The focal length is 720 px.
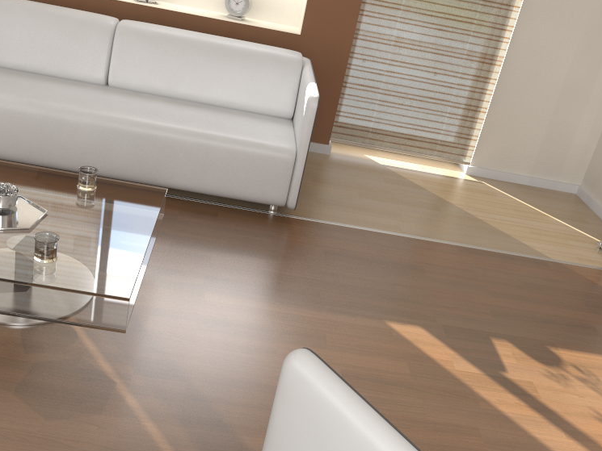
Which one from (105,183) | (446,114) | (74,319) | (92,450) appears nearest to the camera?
(92,450)

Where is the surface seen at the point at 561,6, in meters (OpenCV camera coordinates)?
(1.62, -1.37, 4.55)

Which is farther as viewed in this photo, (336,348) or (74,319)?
(336,348)

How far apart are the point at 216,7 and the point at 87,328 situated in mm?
2767

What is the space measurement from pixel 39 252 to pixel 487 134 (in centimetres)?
344

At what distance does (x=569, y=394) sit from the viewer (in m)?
2.76

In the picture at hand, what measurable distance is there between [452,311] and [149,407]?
1494mm

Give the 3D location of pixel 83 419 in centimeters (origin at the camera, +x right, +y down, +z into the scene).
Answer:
(-64, 57, 209)

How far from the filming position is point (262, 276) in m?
3.09

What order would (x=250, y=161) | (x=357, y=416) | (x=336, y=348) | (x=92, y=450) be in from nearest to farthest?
(x=357, y=416) < (x=92, y=450) < (x=336, y=348) < (x=250, y=161)

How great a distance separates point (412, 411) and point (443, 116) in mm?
2765

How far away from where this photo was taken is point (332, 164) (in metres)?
4.62

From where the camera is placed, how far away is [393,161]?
16.1 ft

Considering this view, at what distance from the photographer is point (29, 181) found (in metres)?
2.77

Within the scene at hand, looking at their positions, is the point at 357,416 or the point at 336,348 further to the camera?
the point at 336,348

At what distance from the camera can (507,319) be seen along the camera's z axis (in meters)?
3.19

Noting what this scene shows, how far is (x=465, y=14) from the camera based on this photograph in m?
4.53

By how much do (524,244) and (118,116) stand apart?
2.29m

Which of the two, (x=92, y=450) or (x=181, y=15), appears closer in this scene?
(x=92, y=450)

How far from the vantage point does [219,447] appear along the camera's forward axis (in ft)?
6.91

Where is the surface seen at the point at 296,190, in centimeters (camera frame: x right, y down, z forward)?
(-3, -18, 360)

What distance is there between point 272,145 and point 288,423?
2.20 metres

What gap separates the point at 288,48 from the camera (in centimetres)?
449
